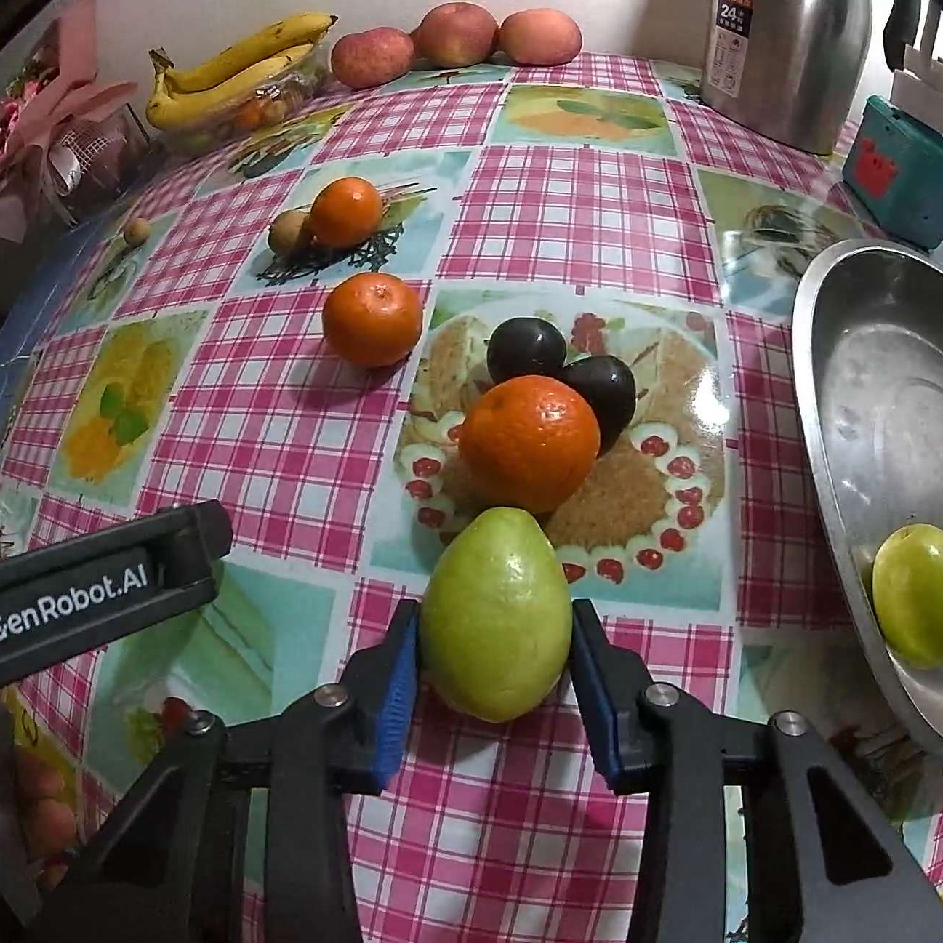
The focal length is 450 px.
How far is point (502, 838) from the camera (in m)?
0.103
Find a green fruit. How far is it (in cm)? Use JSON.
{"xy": [498, 609], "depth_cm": 9.7}
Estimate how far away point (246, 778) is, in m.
0.060
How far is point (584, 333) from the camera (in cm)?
15.7
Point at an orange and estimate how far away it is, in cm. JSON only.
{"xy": [530, 439], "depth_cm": 11.1}
